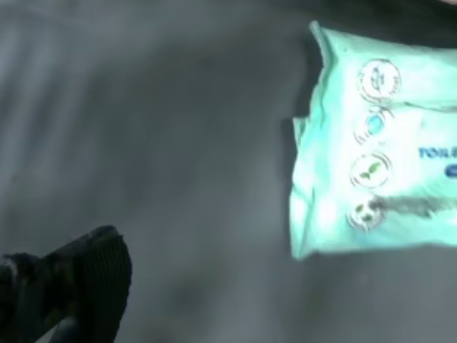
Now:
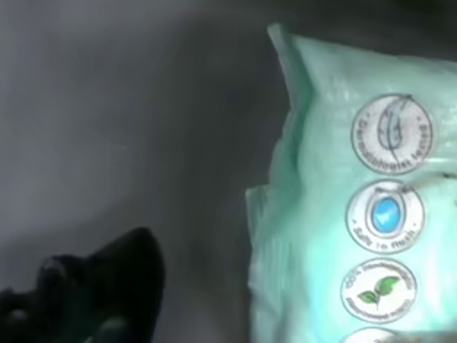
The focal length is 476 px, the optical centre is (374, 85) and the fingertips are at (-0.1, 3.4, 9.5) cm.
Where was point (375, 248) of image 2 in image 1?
[368, 145]
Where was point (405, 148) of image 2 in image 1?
[385, 88]
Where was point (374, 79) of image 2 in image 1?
[368, 50]
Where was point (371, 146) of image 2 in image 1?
[367, 87]
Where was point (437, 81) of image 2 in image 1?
[403, 52]
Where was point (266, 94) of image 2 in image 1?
[296, 65]
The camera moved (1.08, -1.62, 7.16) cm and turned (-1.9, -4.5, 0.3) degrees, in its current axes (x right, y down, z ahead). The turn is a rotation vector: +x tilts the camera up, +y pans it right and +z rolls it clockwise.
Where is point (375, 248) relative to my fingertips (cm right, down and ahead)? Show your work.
In image 1: (368, 145)
Lens distortion: small
Without the rotation = (368, 145) rotated by (1.9, 4.5, -0.3) degrees = (406, 129)
Parallax in y = 129 - 248 = -119 px
Pixels from centre = 129 - 85 = 44 px
Depth = (focal length × move down - pixels from centre × move ahead) / parallax = (476 × (-1.62) - 44 × 7.16) / (-119) = (-771.12 - 315.04) / (-119) = -1086.16 / (-119) = 9.1 cm
Right of the camera = (x - centre x) × depth / focal length = (375 - 374) × 9.1 / 476 = 0.0 cm
Down from the camera = (y - centre y) × depth / focal length = (248 - 85) × 9.1 / 476 = 3.1 cm
Offset = (right, down, depth) - fingertips = (0.0, 3.1, 9.1) - (-0.1, 3.4, 9.5) = (0.1, -0.3, -0.4) cm
Would the fingertips close on that exact spot? yes
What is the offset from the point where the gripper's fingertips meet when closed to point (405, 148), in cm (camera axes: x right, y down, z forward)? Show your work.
In image 1: (385, 88)
Lens distortion: small
Without the rotation = (385, 88) rotated by (1.9, 4.5, -0.3) degrees = (423, 72)
Parallax in y = 72 - 148 = -76 px
Pixels from centre = 72 - 85 = -13 px
Depth = (focal length × move down - pixels from centre × move ahead) / parallax = (476 × (-1.62) - (-13) × 7.16) / (-76) = (-771.12 - (-93.08)) / (-76) = -678.04 / (-76) = 8.9 cm
Right of the camera = (x - centre x) × depth / focal length = (405 - 374) × 8.9 / 476 = 0.6 cm
Down from the camera = (y - centre y) × depth / focal length = (148 - 85) × 8.9 / 476 = 1.2 cm
Offset = (right, down, depth) - fingertips = (0.6, 1.2, 8.9) - (-0.1, 3.4, 9.5) = (0.7, -2.2, -0.6) cm
Would the fingertips close on that exact spot? no
